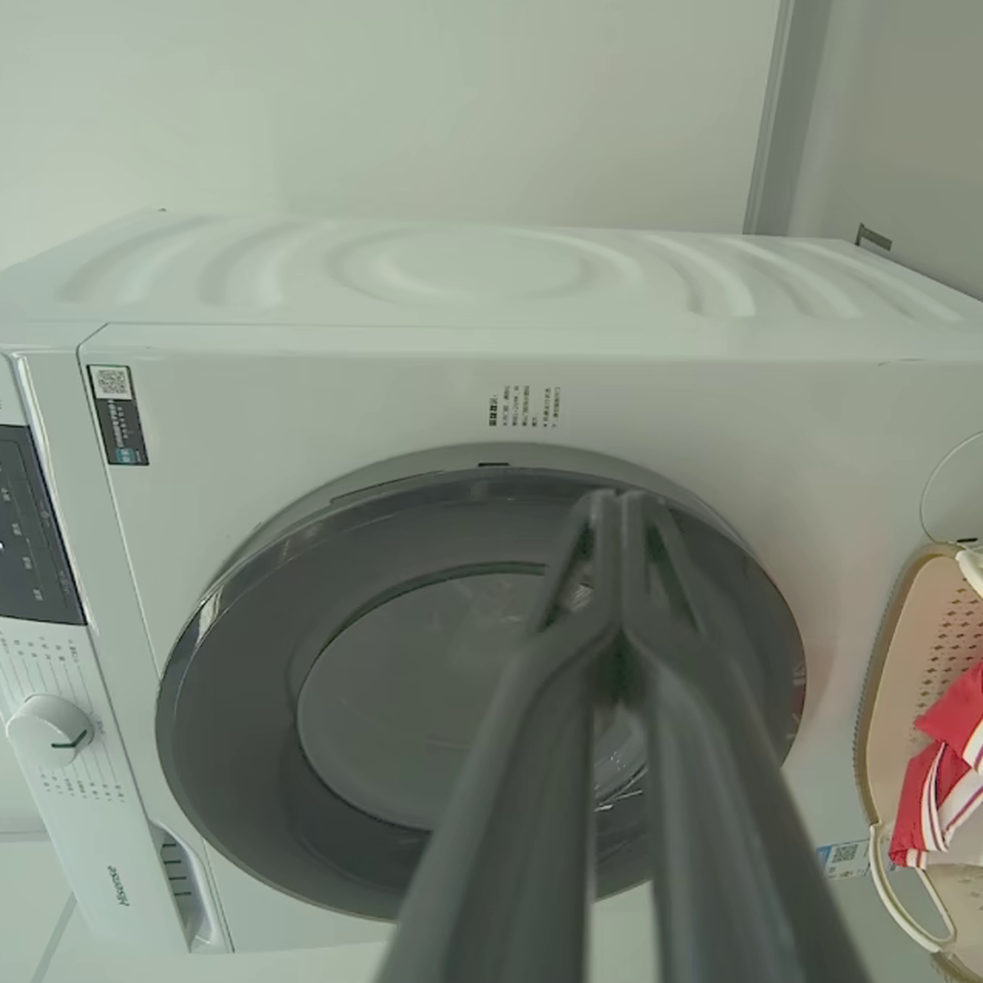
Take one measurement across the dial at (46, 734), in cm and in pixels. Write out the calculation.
Real size ≈ 4.3 cm
Opposite edges: (19, 707), (71, 759)
Size in pixels = sqrt((71 - 19)^2 + (759 - 707)^2) = 74 px
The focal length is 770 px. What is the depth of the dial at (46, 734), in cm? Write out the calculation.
Distance from the camera = focal length * real size / size in pixels = 770 * 4.3 / 74 = 44.7 cm
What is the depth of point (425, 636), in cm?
46.5
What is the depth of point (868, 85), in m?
0.777
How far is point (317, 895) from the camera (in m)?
0.502
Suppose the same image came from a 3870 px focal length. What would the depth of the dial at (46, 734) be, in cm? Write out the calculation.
Distance from the camera = focal length * real size / size in pixels = 3870 * 4.3 / 74 = 224.9 cm
